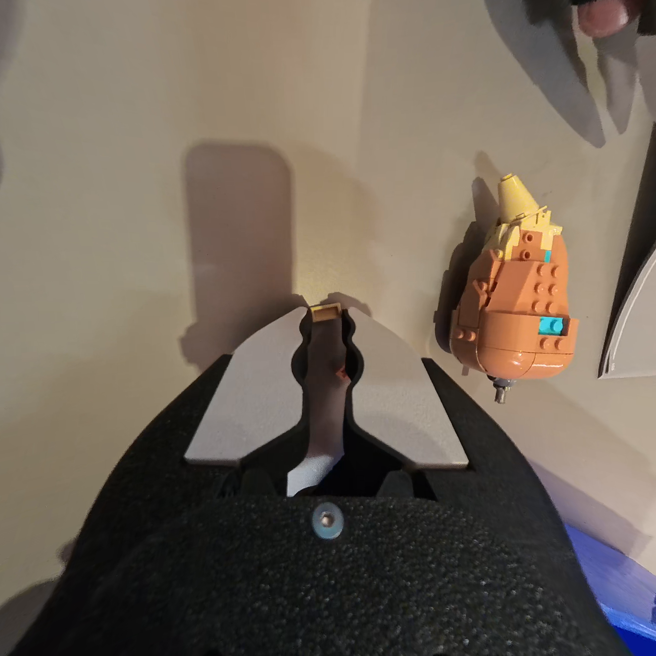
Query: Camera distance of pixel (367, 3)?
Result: roughly 12.6 centimetres
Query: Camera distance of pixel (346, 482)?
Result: roughly 17.1 centimetres
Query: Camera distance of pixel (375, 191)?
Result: roughly 14.3 centimetres
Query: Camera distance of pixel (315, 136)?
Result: roughly 13.3 centimetres
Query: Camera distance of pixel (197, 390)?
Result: roughly 8.1 centimetres
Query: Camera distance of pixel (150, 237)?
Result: roughly 12.7 centimetres
